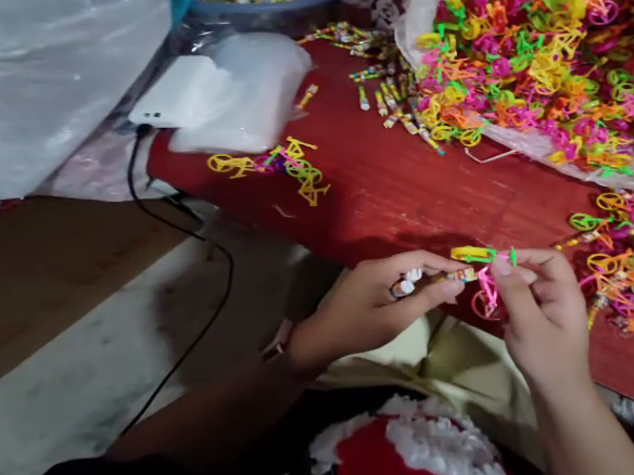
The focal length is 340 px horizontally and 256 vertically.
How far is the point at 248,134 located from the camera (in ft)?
1.445

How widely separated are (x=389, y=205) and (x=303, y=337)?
215 mm

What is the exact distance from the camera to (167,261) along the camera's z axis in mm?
1044

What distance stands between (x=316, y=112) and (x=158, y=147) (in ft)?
0.689

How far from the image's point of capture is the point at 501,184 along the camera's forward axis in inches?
16.00

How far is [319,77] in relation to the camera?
1.646ft

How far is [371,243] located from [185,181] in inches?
9.98

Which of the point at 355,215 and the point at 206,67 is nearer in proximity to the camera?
the point at 355,215

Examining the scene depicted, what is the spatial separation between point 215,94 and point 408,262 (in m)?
0.399

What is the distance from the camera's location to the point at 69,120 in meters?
0.405

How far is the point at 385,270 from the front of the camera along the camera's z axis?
275 millimetres

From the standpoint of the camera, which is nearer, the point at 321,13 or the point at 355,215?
the point at 355,215

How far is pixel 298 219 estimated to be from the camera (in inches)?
16.93

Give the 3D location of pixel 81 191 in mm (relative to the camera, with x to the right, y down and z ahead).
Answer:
(-281, -81, 490)

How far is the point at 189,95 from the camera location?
46.4 centimetres

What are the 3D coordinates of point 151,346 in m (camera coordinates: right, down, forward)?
(-0.382, 0.335, 1.032)

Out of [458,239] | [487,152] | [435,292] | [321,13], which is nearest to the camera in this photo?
[435,292]

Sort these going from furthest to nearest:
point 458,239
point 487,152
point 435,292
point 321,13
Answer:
point 321,13 > point 487,152 > point 458,239 > point 435,292

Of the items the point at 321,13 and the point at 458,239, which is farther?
the point at 321,13

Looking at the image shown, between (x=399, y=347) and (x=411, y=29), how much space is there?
0.531 m

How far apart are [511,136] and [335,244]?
0.307 metres

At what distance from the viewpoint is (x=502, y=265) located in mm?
253

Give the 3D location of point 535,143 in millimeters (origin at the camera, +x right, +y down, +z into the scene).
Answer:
(298, -165, 396)
